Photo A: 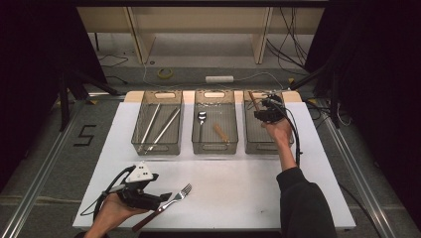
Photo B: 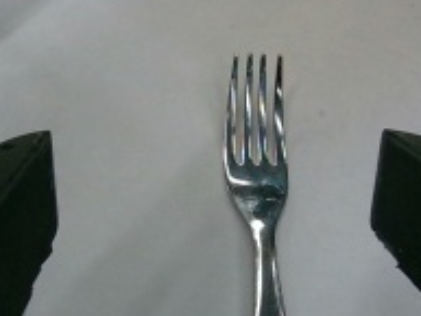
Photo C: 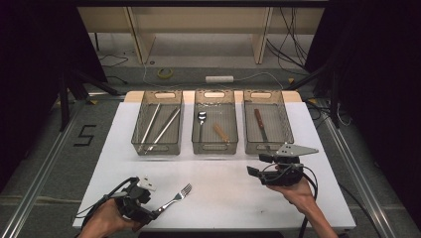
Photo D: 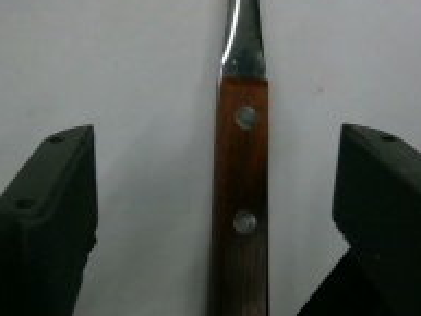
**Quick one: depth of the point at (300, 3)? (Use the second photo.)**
The camera is 223mm from the point at (300, 3).

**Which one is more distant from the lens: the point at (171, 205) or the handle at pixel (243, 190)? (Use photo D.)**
It would be the point at (171, 205).

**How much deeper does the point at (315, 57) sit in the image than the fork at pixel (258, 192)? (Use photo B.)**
The point at (315, 57) sits 31mm further back.

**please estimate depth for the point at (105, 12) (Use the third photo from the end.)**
Maybe 210mm.

